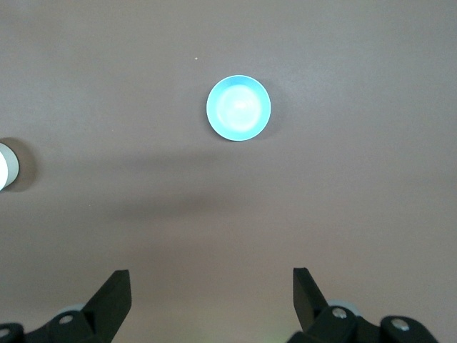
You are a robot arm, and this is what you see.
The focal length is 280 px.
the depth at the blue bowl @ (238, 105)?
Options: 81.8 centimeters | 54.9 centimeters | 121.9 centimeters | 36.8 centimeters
54.9 centimeters
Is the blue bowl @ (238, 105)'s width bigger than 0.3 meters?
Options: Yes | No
No
